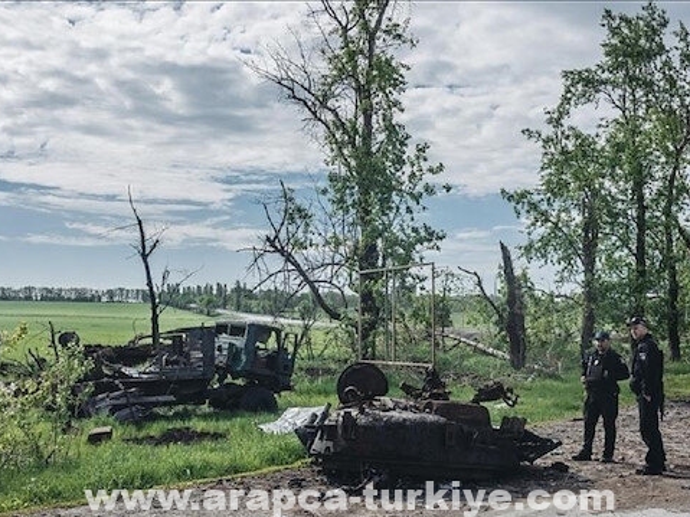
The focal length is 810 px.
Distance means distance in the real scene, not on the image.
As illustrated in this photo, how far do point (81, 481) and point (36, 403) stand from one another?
2.41 metres

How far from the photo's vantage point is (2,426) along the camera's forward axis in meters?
11.9

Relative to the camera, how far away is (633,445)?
1349cm

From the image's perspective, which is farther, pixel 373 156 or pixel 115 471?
pixel 373 156

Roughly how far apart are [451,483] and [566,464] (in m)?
2.25

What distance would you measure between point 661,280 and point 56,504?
1133 inches

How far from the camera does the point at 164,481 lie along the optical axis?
10.8 m

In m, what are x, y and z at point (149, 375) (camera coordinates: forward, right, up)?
(18.37, -4.45, -2.65)

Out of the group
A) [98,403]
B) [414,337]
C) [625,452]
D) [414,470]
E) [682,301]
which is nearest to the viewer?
[414,470]

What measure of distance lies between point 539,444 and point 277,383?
9.47 meters

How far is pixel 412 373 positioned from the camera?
25.8 metres

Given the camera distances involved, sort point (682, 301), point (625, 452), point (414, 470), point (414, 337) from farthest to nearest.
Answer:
point (682, 301) → point (414, 337) → point (625, 452) → point (414, 470)

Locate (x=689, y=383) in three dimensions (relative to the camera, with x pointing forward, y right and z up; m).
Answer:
(25.98, 11.12, -4.05)

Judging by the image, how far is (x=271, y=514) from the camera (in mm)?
8935

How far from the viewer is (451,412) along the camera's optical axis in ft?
35.1

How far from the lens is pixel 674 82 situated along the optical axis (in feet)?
113

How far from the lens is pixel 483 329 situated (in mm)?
34276

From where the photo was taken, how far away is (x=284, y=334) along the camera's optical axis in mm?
20150

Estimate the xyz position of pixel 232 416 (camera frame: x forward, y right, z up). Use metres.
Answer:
(17.89, -2.49, -3.51)

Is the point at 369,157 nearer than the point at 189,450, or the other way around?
the point at 189,450

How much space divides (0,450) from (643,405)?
363 inches

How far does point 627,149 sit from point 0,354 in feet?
85.3

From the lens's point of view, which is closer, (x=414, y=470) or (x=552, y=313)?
(x=414, y=470)
